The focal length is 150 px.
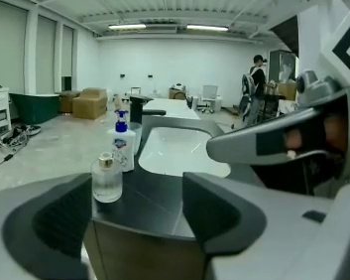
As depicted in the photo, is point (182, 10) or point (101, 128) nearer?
point (101, 128)

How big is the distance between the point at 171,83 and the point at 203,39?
1817 millimetres

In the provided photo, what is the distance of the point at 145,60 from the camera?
436.5 cm

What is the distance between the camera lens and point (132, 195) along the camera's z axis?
0.323 metres

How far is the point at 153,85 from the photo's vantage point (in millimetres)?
4676

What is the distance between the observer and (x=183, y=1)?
2.511 meters

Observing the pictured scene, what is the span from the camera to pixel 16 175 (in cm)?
98.0

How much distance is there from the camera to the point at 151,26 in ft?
11.951

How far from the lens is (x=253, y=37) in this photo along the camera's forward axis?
13.522 feet

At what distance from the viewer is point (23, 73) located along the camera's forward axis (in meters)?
1.853

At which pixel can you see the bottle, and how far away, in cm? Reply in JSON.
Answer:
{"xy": [107, 178], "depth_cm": 26.6}

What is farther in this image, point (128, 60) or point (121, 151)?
point (128, 60)

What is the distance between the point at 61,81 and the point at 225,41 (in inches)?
205.79

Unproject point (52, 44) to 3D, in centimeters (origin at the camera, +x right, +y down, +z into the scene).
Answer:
(-297.0, -225.2, 234.5)

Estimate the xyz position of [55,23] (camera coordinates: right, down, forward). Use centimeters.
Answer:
(-292.5, -285.4, 221.8)

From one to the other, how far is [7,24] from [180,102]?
367.5cm

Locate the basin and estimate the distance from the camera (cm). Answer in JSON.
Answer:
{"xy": [177, 151], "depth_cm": 74.0}

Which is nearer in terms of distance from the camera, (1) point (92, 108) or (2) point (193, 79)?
(1) point (92, 108)

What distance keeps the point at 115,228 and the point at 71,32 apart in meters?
4.986
